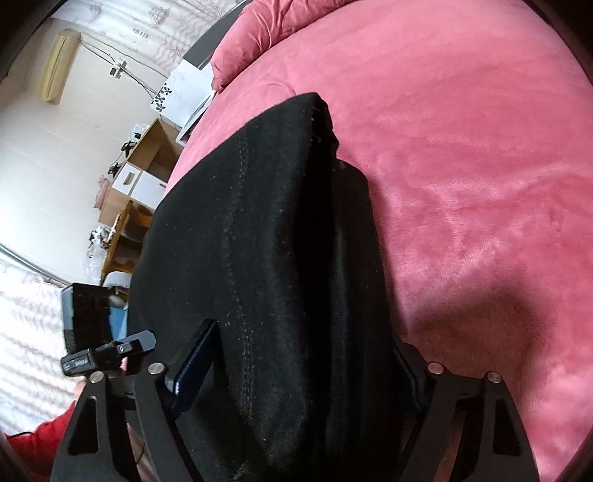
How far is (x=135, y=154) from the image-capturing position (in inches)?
57.96

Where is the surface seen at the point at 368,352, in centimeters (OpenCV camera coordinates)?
(2.6, 3.4, 7.5)

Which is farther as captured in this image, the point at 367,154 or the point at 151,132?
the point at 151,132

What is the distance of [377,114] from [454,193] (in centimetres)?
9.4

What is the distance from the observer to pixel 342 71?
197mm

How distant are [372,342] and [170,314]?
0.135 metres

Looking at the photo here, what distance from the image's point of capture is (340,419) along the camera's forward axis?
0.063 meters

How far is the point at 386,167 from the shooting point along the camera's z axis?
0.432 feet

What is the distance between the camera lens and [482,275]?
7.9 centimetres

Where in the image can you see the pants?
[267,230]

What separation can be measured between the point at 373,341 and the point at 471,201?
0.286 ft

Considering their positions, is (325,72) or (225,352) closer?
(225,352)

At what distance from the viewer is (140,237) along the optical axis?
4.777 ft

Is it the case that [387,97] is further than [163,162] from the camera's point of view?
No

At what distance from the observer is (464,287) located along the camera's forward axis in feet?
0.274

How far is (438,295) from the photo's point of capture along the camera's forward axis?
0.299 ft

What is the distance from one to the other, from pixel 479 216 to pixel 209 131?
1.914ft

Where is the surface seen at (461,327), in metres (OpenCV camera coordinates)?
(0.074, 0.030, 0.079)
